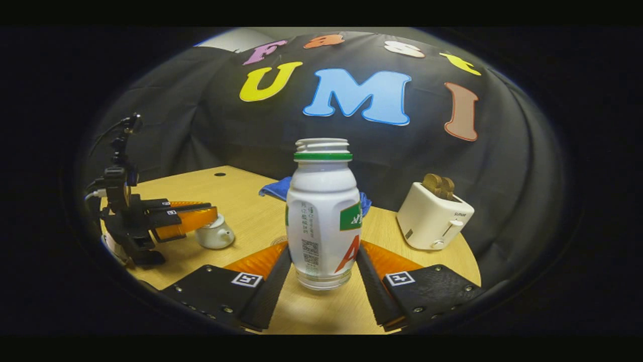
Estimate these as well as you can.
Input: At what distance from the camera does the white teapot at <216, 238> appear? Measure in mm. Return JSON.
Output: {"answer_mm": 215}
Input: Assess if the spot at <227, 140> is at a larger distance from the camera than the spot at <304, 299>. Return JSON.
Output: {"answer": true}
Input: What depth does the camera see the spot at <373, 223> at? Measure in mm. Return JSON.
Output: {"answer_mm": 407}
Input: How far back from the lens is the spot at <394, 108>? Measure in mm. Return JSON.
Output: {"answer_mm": 408}
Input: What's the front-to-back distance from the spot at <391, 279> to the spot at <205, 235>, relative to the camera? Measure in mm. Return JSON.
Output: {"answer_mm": 133}
